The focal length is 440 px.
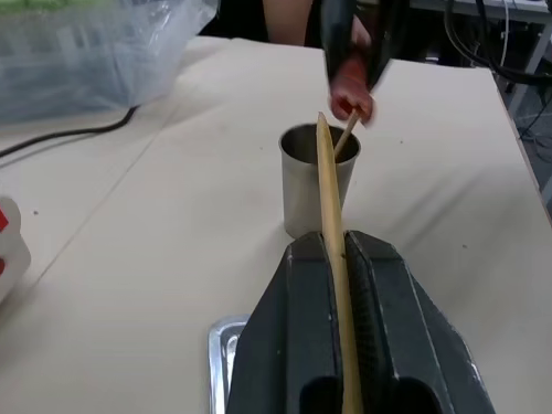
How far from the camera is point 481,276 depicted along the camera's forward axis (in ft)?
1.08

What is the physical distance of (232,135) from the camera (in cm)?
49.9

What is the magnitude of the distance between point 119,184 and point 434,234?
292 millimetres

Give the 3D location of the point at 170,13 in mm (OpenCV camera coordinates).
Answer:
(-135, -248, 570)

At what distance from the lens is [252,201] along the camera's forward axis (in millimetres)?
402

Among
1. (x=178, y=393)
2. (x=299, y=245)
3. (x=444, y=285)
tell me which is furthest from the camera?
(x=444, y=285)

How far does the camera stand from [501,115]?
0.56m

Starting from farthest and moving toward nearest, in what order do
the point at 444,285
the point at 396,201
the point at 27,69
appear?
the point at 27,69
the point at 396,201
the point at 444,285

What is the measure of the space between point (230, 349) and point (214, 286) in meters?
0.06

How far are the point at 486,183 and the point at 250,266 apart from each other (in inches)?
10.22

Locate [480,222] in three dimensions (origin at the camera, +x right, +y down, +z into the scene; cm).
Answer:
(18.4, 1.4, 38.1)

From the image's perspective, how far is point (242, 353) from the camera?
6.4 cm

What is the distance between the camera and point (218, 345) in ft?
0.91

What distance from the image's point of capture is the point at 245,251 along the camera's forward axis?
352 mm

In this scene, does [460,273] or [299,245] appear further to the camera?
[460,273]

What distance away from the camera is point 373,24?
0.677 feet

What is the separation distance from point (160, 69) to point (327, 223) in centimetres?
48.7

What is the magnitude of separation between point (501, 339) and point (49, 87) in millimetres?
506

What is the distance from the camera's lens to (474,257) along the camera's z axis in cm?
34.5

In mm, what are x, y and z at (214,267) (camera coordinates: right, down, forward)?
(-47, 47, 337)

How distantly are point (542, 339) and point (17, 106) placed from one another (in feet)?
1.80

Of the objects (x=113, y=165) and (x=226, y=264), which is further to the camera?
(x=113, y=165)

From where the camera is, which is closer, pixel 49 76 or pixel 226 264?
pixel 226 264
